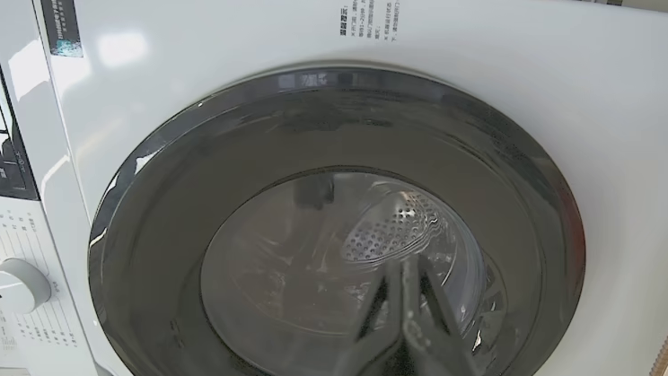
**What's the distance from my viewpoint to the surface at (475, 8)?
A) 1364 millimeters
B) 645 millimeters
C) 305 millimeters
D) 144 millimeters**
C)

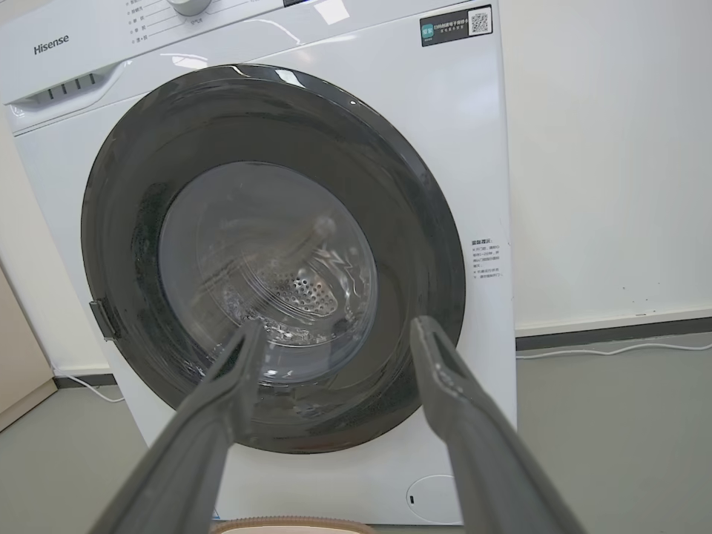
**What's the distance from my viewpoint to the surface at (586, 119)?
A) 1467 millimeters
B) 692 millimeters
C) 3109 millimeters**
B)

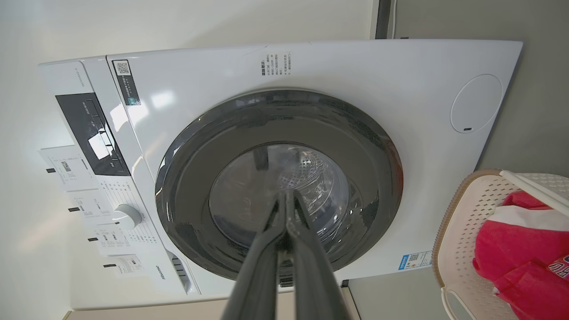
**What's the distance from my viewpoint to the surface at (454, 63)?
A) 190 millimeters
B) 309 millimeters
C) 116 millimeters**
B)

